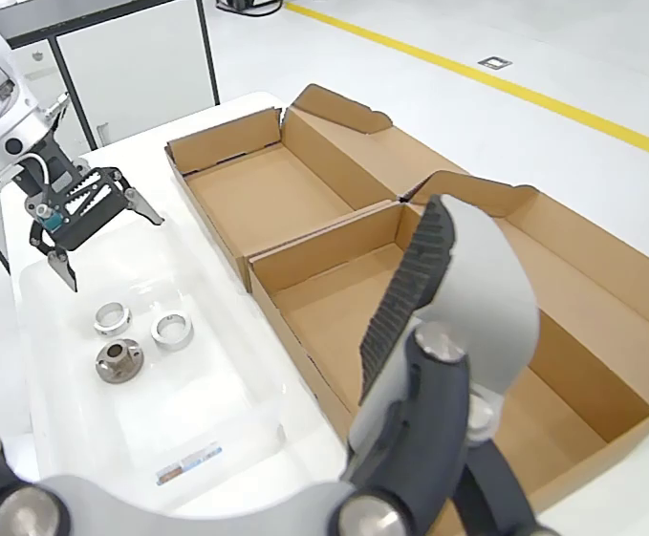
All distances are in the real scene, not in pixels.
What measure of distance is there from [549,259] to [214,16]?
371.0 centimetres

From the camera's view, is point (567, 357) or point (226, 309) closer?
point (567, 357)

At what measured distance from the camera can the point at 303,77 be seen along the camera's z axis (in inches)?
103.95

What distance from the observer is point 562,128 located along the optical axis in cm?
219.2

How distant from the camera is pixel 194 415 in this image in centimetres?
47.9

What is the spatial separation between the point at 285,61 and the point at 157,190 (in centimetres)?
237.7

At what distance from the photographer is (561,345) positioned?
0.488 m

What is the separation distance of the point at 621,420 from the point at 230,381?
35.8 centimetres

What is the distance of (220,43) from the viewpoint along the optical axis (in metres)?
3.125

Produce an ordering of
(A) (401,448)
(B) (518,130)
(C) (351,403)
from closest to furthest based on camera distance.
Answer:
1. (A) (401,448)
2. (C) (351,403)
3. (B) (518,130)

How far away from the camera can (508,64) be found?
2.607 meters

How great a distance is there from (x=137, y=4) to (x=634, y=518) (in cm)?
115.0

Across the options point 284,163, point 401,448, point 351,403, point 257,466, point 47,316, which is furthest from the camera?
point 284,163

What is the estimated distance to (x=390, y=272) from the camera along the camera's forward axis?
614 mm

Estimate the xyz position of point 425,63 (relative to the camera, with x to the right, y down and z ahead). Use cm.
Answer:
(56.7, -116.6, 268.4)

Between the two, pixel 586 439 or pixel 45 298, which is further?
pixel 45 298

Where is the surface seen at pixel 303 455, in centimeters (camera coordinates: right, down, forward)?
(-2.4, 17.7, 46.0)

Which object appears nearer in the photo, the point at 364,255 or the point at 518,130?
the point at 364,255

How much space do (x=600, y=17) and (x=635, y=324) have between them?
121.24 inches

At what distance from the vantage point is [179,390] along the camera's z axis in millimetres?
496

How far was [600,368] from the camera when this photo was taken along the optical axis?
466 millimetres

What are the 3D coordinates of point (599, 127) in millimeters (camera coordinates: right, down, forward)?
(1167, -606, 2179)

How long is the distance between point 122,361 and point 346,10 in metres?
3.519
